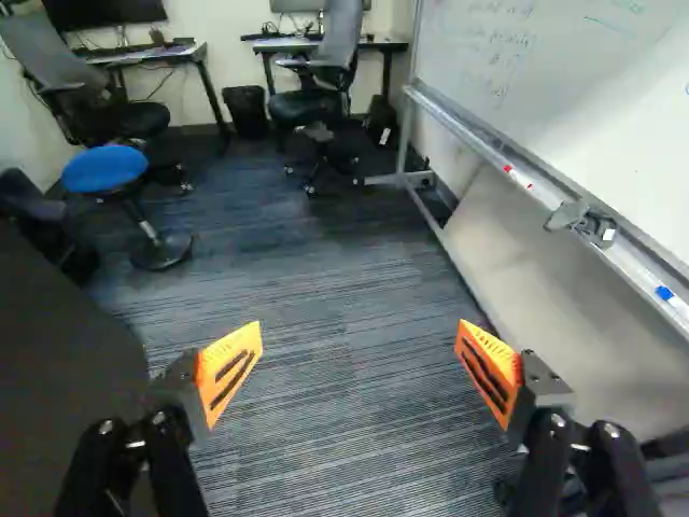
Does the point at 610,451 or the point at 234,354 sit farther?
the point at 234,354

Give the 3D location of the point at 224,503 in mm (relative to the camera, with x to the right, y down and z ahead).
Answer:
(-401, 719, 771)

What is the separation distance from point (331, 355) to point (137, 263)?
114.7 centimetres

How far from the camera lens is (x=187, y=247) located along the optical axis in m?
1.425

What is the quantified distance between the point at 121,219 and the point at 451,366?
2.186 meters

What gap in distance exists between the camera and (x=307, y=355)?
108.9 cm

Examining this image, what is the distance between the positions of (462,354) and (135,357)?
49.03 inches

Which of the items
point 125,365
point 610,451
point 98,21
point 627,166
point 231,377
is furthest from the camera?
point 98,21

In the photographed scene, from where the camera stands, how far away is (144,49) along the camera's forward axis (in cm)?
195.8

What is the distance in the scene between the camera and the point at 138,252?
138.3 cm

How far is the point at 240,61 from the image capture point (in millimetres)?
2312

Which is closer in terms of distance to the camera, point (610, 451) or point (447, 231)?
point (610, 451)

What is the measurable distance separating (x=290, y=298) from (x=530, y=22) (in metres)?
1.312

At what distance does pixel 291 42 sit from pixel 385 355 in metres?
2.440

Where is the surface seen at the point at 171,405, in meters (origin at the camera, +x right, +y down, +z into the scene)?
(-0.077, 0.057, 0.106)

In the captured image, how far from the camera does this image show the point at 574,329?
84.6 centimetres

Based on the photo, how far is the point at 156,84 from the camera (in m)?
2.316

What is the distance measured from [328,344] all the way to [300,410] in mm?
278

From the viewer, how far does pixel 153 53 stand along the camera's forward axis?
5.984 ft

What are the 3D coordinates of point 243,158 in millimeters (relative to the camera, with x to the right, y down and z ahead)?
(-995, -992, 2294)

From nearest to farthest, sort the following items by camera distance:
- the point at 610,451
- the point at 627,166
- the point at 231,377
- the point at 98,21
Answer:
the point at 610,451, the point at 231,377, the point at 627,166, the point at 98,21

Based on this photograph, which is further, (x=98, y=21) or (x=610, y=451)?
(x=98, y=21)

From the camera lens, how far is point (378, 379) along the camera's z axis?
1027 mm
